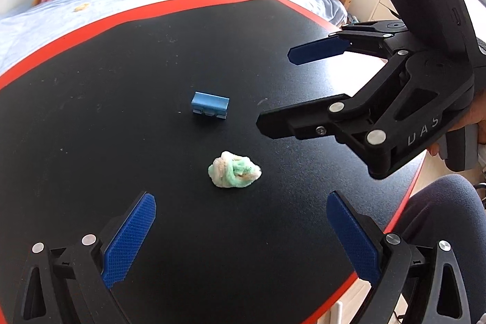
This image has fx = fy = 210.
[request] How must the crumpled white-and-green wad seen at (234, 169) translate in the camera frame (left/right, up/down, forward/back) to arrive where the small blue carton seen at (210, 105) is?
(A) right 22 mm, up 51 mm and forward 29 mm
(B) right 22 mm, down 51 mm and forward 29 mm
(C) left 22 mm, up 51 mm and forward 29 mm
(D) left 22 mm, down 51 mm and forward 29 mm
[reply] C
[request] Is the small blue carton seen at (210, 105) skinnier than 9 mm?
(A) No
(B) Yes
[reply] A
